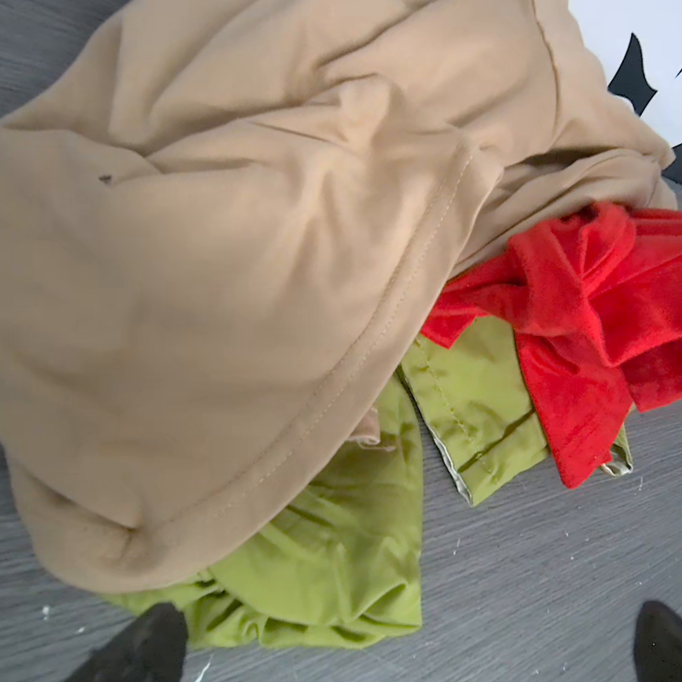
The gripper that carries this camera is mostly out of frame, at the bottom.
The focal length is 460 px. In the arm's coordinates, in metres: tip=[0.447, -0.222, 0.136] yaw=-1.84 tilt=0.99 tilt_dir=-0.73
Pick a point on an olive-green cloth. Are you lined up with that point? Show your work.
Olive-green cloth: pixel (332, 567)
Going straight down, the gripper lands at: (257, 611)
Error right in the image ≈ 0.023 m
Error up in the image ≈ 0.013 m
Image right, in the arm's axes = (cos(yaw), sin(yaw)) = (cos(-1.84), sin(-1.84)) = (-0.266, -0.964)
Image up, in the arm's axes = (-sin(yaw), cos(yaw)) = (0.964, -0.266)
Move = error right × image right + error up × image up = 0.023 × (-0.266, -0.964) + 0.013 × (0.964, -0.266) = (0.006, -0.026) m
Goal = tip + move = (0.447, -0.222) + (0.006, -0.026) = (0.453, -0.248) m
Distance to move = √(0.006² + (-0.026)²) = 0.027 m
Lined up (within 0.02 m)? 0.027 ≥ 0.02, so no
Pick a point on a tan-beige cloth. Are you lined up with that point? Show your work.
Tan-beige cloth: pixel (225, 259)
Going straight down, the gripper lands at: (257, 611)
Error right in the image ≈ -0.030 m
Error up in the image ≈ 0.107 m
Image right, in the arm's axes = (cos(yaw), sin(yaw)) = (cos(-1.84), sin(-1.84)) = (-0.266, -0.964)
Image up, in the arm's axes = (-sin(yaw), cos(yaw)) = (0.964, -0.266)
Move = error right × image right + error up × image up = -0.030 × (-0.266, -0.964) + 0.107 × (0.964, -0.266) = (0.111, 0.000) m
Goal = tip + move = (0.447, -0.222) + (0.111, 0.000) = (0.558, -0.222) m
Distance to move = √(0.111² + 0.000²) = 0.111 m
Lined up (within 0.02 m)? 0.111 ≥ 0.02, so no
